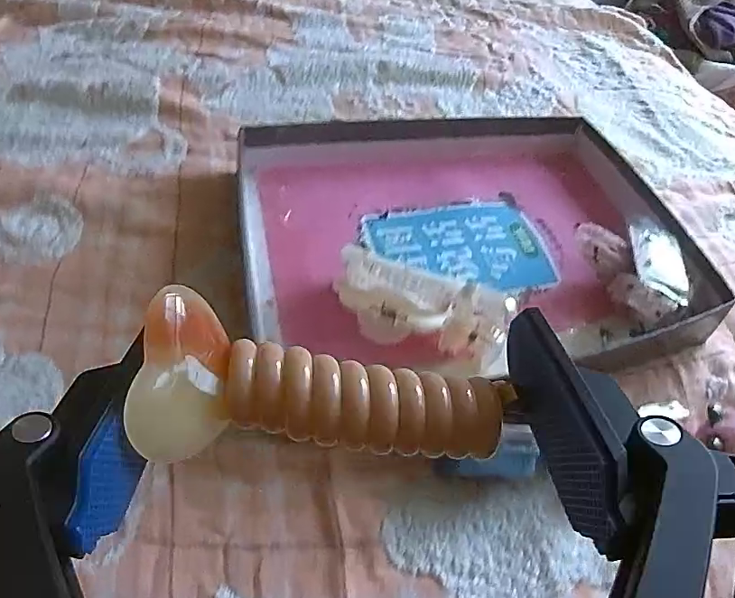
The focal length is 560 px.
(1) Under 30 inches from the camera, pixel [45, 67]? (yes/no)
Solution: Yes
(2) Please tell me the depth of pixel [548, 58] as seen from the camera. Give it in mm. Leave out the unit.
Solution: 630
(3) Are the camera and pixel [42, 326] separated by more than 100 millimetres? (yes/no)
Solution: Yes
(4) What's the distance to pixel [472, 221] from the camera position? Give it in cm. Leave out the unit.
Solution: 38.8
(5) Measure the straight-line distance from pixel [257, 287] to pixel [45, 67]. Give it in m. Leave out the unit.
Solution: 0.370
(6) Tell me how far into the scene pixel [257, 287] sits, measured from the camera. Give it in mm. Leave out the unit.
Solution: 324
